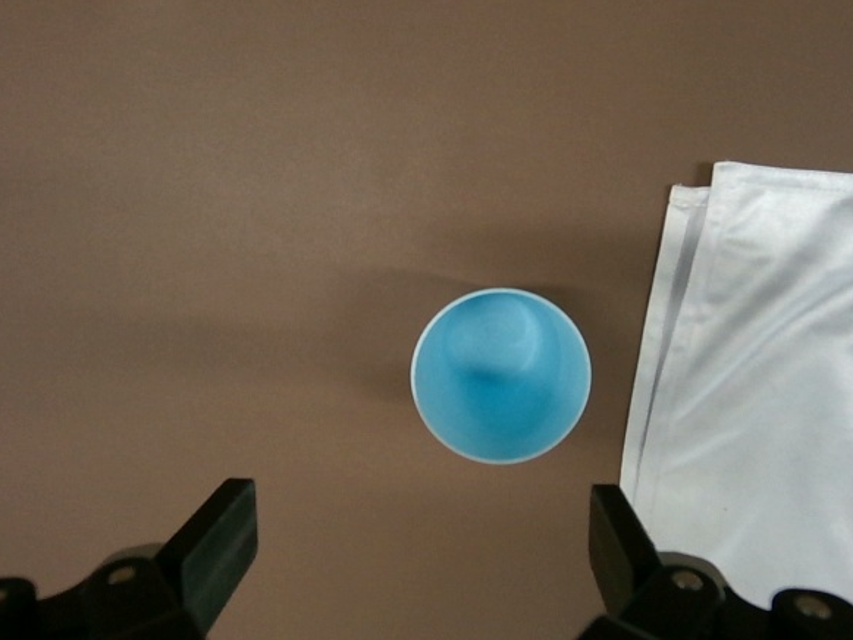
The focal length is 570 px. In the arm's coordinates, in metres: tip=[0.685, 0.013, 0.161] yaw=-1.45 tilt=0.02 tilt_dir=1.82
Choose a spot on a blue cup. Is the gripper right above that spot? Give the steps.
Blue cup: pixel (502, 372)
Where the gripper would land: (442, 405)
Error right in the picture: about 0.031 m
Error up in the picture: about 0.002 m
Picture right, in the arm's axes = (cos(yaw), sin(yaw)) = (cos(-1.45), sin(-1.45)) = (0.121, -0.993)
Picture up, in the arm's axes = (-sin(yaw), cos(yaw)) = (0.993, 0.121)
Move = error right * picture right + error up * picture up = 0.031 * (0.121, -0.993) + 0.002 * (0.993, 0.121) = (0.006, -0.031) m
Goal = tip + move = (0.685, 0.013) + (0.006, -0.031) = (0.691, -0.018) m
Distance to move = sqrt(0.006^2 + (-0.031)^2) = 0.032 m
Lined up (within 0.02 m)? 0.032 >= 0.02, so no
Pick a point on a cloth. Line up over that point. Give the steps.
Cloth: pixel (772, 464)
Where the gripper would land: (442, 405)
Error right in the picture: about 0.188 m
Error up in the picture: about -0.054 m
Picture right, in the arm's axes = (cos(yaw), sin(yaw)) = (cos(-1.45), sin(-1.45)) = (0.121, -0.993)
Picture up, in the arm's axes = (-sin(yaw), cos(yaw)) = (0.993, 0.121)
Move = error right * picture right + error up * picture up = 0.188 * (0.121, -0.993) + (-0.054) * (0.993, 0.121) = (-0.031, -0.193) m
Goal = tip + move = (0.685, 0.013) + (-0.031, -0.193) = (0.654, -0.180) m
Distance to move = sqrt((-0.031)^2 + (-0.193)^2) = 0.195 m
Lined up before the move (within 0.02 m)? 0.195 >= 0.02, so no
